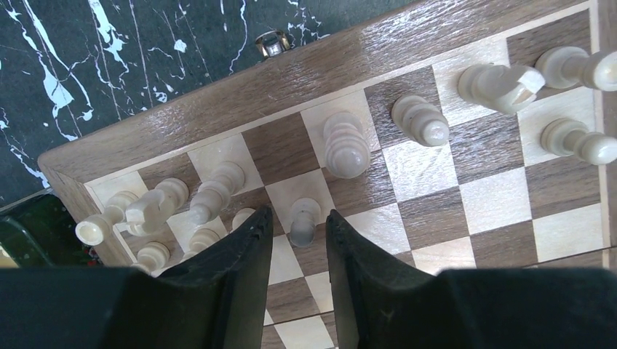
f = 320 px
What left-right shift would put the TCP in line with the chessboard located at (479, 203), in cm?
9.0 centimetres right.

distance left right from fingers to the small cream pawn located at (566, 139), in cm?
11.2 centimetres right.

Along the gripper's pointing direction, how far is the fingertip plane from the chessboard located at (479, 203), in cm?
Approximately 0.8 centimetres.

